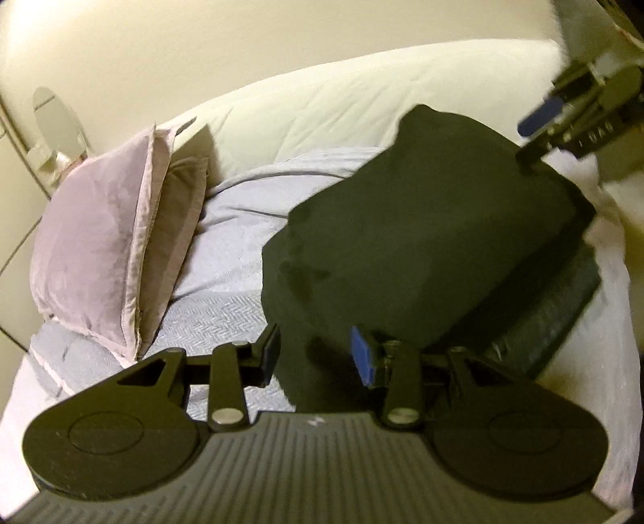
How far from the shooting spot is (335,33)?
0.455 metres

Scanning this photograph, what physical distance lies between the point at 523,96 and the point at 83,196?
0.796 metres

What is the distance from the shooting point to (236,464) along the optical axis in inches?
1.85

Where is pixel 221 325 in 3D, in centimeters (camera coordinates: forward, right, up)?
(43.6, -15.4, -8.7)

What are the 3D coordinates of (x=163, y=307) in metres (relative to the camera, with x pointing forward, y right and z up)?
(0.489, -0.290, -0.072)

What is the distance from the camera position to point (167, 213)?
503mm

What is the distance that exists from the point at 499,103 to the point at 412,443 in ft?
1.636

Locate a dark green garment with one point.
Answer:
[423, 242]

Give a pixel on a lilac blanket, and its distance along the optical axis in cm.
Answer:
[226, 290], 47.7 cm

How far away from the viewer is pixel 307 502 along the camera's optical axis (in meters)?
0.039

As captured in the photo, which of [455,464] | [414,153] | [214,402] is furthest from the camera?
[414,153]

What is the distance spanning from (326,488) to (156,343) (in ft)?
1.700

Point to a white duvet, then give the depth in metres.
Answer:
[342, 105], 0.428 metres

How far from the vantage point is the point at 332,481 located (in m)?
0.044

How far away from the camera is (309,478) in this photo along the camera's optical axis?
4.4cm

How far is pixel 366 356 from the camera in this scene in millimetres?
108

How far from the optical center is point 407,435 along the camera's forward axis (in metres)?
0.055

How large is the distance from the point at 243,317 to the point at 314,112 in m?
0.343

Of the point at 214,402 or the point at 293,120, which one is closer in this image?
the point at 214,402
